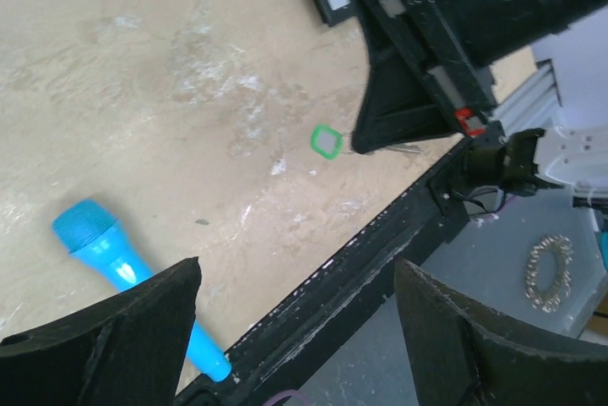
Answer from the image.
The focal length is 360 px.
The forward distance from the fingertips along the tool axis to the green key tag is 297 millimeters.
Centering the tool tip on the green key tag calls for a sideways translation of 23 millimeters to the right.
